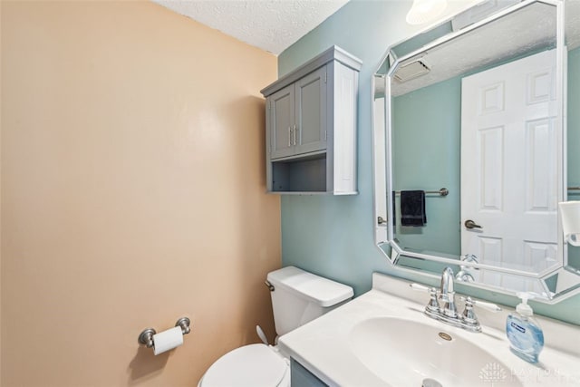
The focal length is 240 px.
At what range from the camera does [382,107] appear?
104 centimetres

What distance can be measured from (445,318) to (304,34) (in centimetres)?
155

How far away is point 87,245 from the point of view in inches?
39.4

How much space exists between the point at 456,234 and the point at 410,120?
1.55 feet

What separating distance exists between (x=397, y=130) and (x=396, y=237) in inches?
17.9

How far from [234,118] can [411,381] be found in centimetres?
143

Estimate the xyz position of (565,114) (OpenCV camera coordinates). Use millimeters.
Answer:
(765, -219, 655)

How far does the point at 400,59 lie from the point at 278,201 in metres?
1.04

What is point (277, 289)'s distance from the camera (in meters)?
1.33

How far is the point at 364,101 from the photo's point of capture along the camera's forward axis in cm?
113

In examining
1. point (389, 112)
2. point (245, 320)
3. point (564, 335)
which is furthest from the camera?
point (245, 320)

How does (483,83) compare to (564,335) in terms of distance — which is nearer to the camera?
(564,335)

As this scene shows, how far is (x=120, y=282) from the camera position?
1.07 m

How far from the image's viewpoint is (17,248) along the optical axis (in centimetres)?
88

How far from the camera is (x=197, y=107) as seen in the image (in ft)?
4.18

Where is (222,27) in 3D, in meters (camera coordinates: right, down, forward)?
(-0.38, -0.93, 1.31)

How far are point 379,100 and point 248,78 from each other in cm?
84

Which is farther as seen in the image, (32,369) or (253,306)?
(253,306)

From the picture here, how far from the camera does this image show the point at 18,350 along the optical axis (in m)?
0.89

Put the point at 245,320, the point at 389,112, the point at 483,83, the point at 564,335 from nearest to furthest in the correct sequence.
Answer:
the point at 564,335
the point at 483,83
the point at 389,112
the point at 245,320

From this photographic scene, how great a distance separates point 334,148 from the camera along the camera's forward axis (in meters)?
1.05

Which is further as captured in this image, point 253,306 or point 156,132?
point 253,306

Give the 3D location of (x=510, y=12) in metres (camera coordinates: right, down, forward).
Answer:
(0.69, -0.57, 0.74)
